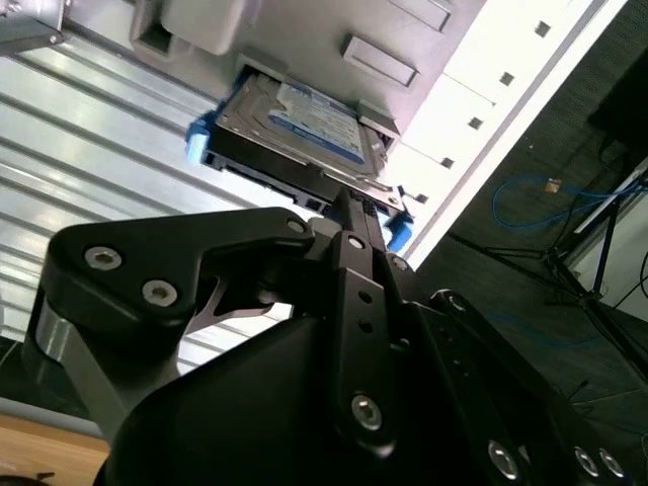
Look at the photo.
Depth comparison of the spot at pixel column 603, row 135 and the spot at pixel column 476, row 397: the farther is the spot at pixel column 603, row 135.
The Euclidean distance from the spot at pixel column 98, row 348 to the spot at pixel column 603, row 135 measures 1399 mm.
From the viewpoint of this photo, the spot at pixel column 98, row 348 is 71 mm away.
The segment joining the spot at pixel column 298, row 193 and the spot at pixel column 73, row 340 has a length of 136 mm.
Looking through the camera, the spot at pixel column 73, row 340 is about 74 mm away.
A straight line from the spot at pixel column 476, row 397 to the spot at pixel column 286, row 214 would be 70 mm long.
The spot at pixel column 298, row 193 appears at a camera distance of 198 mm.
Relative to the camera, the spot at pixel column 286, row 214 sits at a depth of 120 mm.
